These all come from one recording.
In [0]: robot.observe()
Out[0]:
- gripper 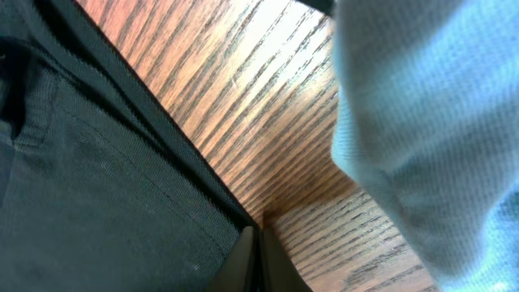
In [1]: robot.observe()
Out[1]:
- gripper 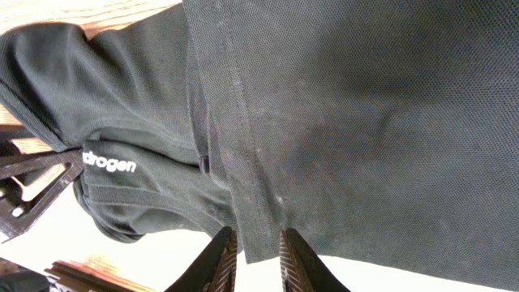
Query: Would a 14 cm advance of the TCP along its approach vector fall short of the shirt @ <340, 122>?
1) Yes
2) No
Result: 2
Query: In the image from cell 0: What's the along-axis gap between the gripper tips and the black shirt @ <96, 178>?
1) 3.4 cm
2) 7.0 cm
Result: 1
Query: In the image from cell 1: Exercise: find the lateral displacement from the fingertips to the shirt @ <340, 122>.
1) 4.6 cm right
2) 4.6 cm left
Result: 1
